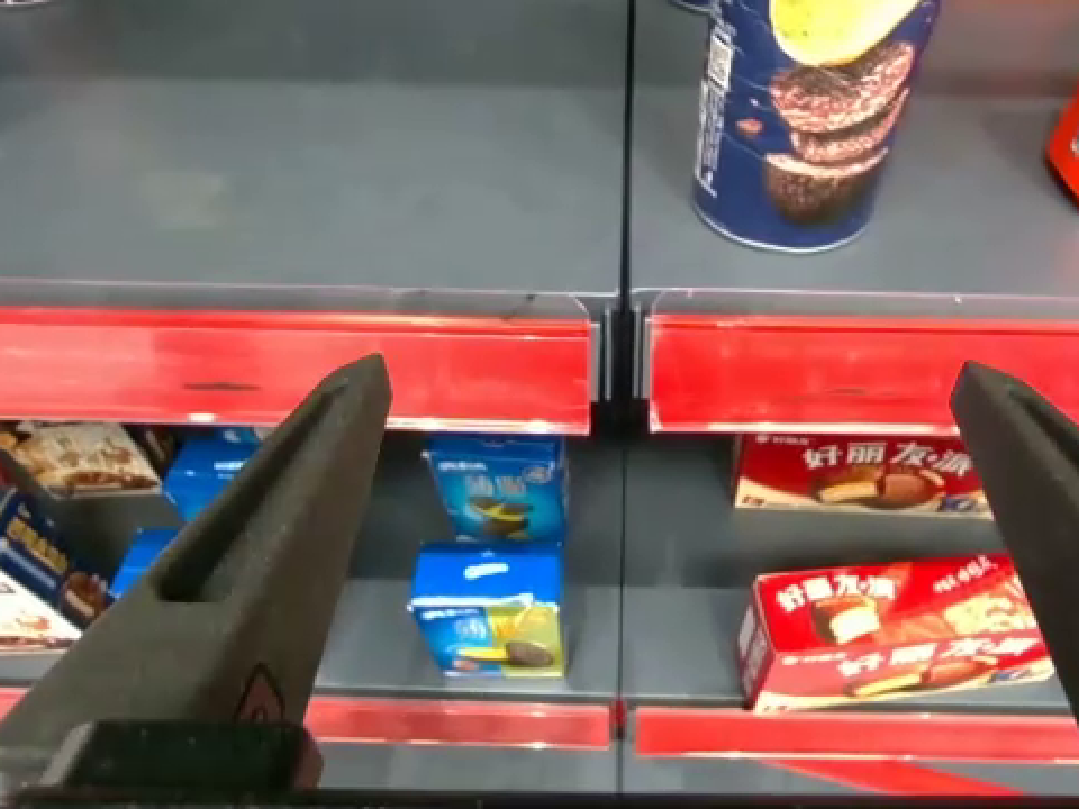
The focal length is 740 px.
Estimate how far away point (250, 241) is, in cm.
26.0
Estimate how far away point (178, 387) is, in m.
0.250
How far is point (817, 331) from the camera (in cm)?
24.0
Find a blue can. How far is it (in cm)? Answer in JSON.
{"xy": [810, 68], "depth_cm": 20.8}
